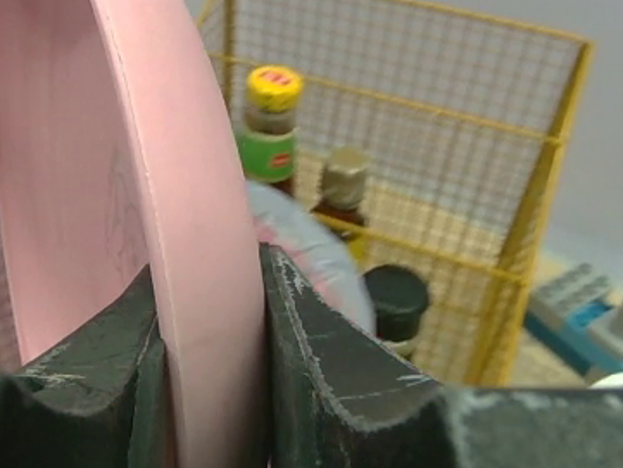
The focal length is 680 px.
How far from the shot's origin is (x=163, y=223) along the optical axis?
8.9cm

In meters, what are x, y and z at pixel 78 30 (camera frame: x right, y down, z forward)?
(-0.074, -0.065, 0.204)

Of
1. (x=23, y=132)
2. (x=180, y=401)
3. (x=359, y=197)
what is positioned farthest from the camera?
(x=359, y=197)

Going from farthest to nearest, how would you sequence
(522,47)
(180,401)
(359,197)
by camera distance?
1. (522,47)
2. (359,197)
3. (180,401)

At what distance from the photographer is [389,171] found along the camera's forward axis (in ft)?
2.333

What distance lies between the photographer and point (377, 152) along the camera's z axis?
0.712m

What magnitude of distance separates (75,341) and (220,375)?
0.020m

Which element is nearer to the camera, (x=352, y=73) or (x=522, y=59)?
(x=522, y=59)

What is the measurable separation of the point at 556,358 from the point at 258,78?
0.330 m

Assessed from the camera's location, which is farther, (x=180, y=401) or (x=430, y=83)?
(x=430, y=83)

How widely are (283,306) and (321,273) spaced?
172mm

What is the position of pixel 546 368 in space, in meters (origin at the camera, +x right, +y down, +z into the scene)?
(0.177, 0.101, 0.550)

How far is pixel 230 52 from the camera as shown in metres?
0.540

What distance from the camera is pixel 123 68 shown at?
9.1 cm

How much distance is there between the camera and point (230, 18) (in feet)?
1.702

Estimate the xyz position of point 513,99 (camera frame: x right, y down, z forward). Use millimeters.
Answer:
(179, -121, 623)

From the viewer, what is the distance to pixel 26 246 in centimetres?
25.0

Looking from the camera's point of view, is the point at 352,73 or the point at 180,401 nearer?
the point at 180,401

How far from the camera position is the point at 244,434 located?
3.83 inches

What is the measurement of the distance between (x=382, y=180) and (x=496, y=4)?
0.201 meters

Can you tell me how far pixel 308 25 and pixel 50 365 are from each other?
0.651m

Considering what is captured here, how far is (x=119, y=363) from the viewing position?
82mm

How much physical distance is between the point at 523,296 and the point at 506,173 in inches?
11.68
